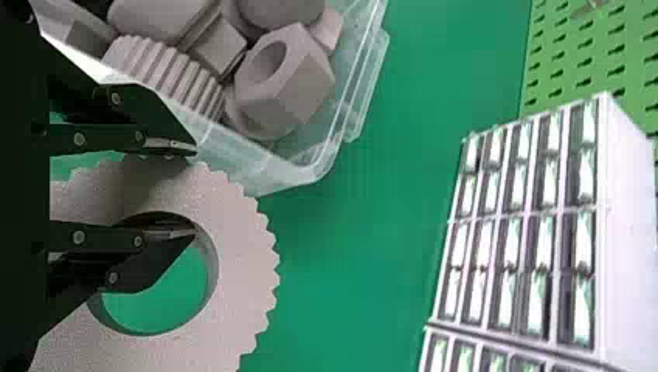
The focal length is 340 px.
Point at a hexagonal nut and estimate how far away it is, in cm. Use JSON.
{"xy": [284, 76], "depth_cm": 29.0}
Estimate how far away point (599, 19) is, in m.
0.66
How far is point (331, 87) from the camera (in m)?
0.32
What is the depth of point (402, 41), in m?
0.58
